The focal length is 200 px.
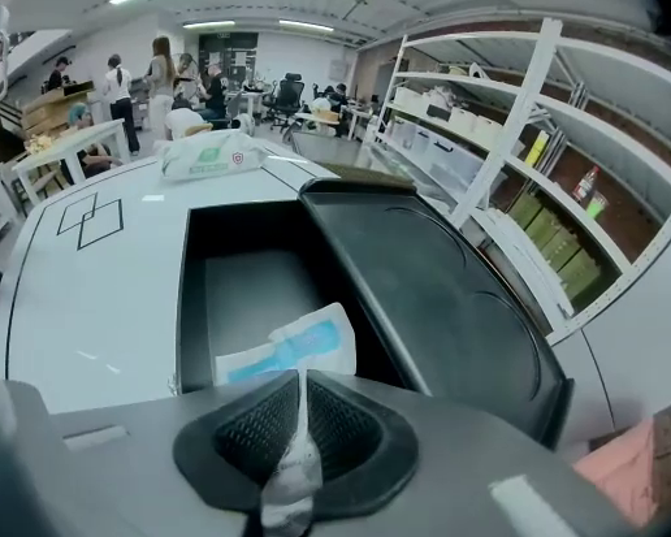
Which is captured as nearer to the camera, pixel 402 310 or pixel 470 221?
pixel 402 310

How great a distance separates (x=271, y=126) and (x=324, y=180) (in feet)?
16.205

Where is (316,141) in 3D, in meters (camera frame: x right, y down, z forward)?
(-0.097, -0.802, 1.105)

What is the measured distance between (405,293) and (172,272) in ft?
0.663

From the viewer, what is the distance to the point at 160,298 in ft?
0.424

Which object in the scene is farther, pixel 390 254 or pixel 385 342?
pixel 390 254

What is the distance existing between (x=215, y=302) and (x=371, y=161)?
1157 mm

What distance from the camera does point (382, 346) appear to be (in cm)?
10.2

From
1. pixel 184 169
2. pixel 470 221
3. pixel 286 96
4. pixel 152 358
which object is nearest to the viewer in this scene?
pixel 152 358

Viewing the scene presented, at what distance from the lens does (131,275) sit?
0.131 meters

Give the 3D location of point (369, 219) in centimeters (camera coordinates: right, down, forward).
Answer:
(3.0, -4.2, 16.6)

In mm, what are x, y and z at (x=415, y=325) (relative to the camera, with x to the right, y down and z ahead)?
(47, 33, 111)

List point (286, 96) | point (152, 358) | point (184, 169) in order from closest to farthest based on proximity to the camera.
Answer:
point (152, 358) → point (184, 169) → point (286, 96)

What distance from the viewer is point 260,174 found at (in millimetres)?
323

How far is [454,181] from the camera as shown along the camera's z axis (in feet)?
4.353

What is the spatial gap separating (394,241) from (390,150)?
2.779 meters

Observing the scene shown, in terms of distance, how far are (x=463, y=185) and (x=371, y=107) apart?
327.4 cm

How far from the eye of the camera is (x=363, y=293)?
0.116 m

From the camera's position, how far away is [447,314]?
123 millimetres

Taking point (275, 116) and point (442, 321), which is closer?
point (442, 321)

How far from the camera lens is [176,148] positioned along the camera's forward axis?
0.217 metres

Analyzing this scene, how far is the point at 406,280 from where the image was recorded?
13.2cm

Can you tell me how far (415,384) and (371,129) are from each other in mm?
1533
